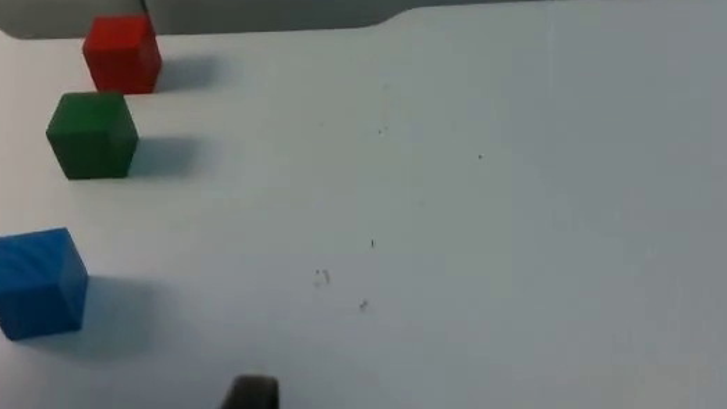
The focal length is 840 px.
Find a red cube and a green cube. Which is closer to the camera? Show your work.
Red cube: pixel (122, 56), depth ≈ 72.5 cm
Green cube: pixel (92, 132), depth ≈ 64.1 cm
Comparison: 64.1 < 72.5
Answer: green cube
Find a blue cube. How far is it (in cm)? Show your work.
Location: (36, 273)
Endpoints: (27, 233), (42, 334)
Size in the image = √((42 − 27)² + (334 − 233)²) = 102 px
Real size ≈ 6.8 cm
Depth = focal length × real size / size in the image = 840 × 6.8 / 102 = 56.0 cm
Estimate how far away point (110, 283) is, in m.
0.599
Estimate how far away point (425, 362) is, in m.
0.522
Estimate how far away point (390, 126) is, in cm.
68.3
